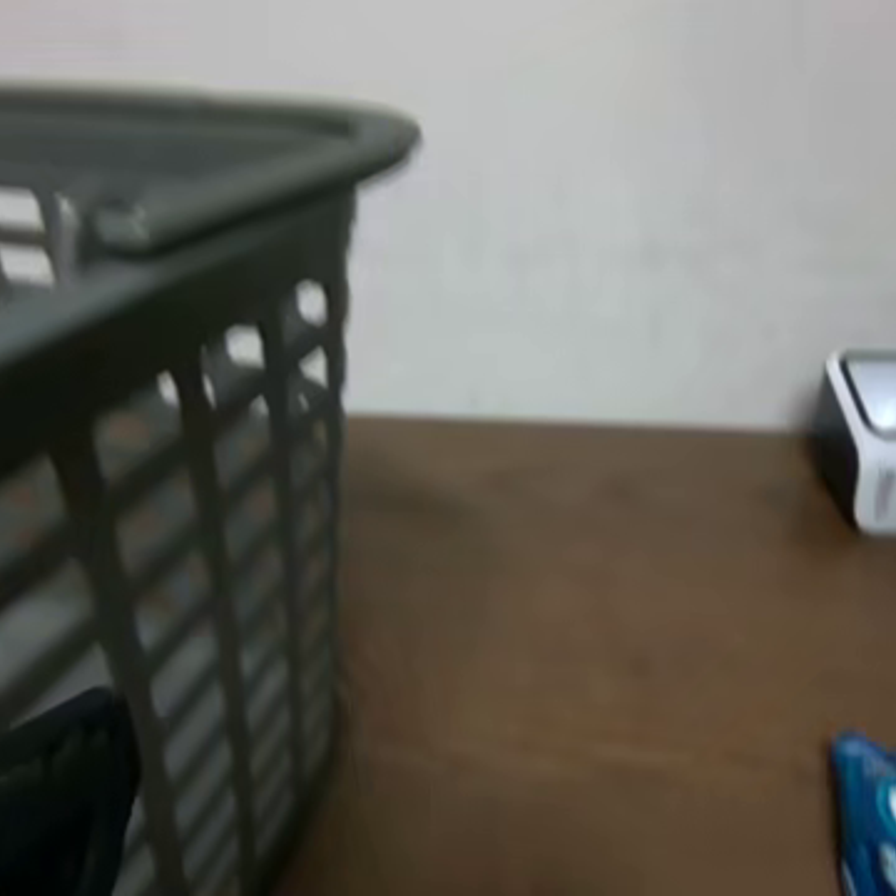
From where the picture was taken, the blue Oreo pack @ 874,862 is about 31.2 centimeters away.
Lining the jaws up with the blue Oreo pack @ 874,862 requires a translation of 14.1 centimeters right and 21.0 centimeters down.
